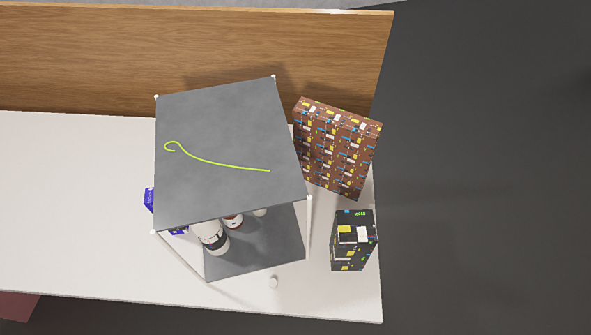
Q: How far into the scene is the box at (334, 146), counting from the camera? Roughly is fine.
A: Depth: 73cm.
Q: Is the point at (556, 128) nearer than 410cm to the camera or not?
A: yes
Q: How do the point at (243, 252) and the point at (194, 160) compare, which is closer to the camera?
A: The point at (194, 160) is in front.
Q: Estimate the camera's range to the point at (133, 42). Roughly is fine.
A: The depth is 94cm.
